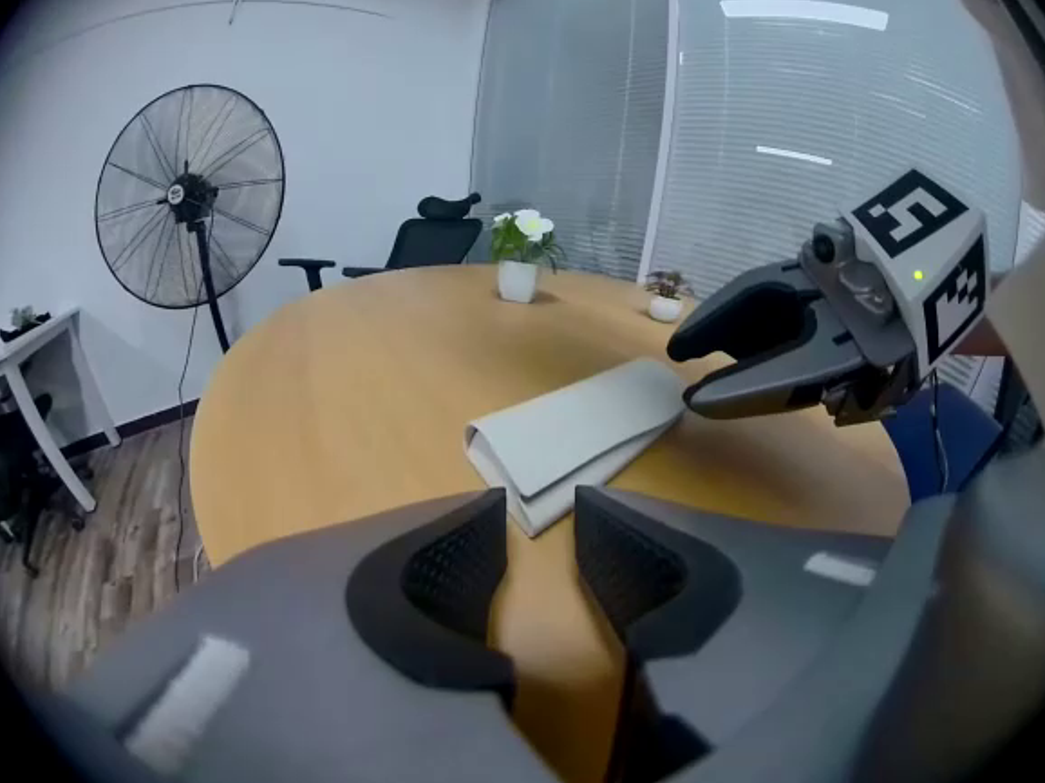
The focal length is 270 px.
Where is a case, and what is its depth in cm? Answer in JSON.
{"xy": [575, 442], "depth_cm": 13.5}
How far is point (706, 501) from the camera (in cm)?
13.2
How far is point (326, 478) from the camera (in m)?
0.118
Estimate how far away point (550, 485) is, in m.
0.116
